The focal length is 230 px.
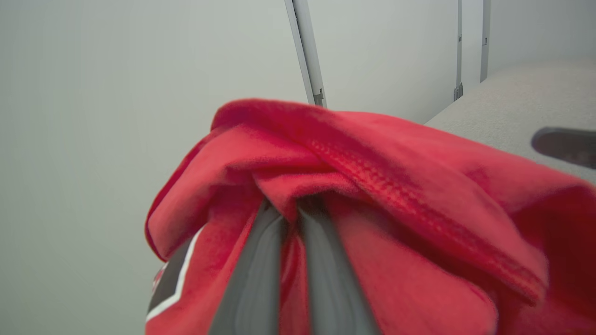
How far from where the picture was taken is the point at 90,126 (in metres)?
0.408

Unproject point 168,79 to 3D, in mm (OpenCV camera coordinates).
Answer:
(-272, -171, 471)

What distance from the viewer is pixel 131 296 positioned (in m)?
0.505

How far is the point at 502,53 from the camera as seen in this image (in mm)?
1155

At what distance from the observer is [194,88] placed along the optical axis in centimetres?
50.6

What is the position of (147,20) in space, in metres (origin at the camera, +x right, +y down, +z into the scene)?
(-0.292, -0.274, 0.428)

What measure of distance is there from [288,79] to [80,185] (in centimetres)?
53.6

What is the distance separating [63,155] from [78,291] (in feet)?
0.941

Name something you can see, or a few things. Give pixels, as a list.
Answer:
- cloth [372, 185]

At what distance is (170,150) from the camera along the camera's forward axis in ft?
1.645

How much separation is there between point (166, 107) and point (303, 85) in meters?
0.383

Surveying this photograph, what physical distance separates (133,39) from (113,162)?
24.4 centimetres

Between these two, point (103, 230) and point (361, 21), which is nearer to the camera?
point (103, 230)

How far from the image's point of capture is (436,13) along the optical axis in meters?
1.048

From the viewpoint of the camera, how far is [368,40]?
31.98 inches

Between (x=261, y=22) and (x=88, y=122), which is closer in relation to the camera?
(x=88, y=122)

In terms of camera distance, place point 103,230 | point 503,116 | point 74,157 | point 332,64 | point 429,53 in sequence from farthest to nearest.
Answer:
1. point 429,53
2. point 332,64
3. point 503,116
4. point 103,230
5. point 74,157

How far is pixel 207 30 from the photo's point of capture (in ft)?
1.633
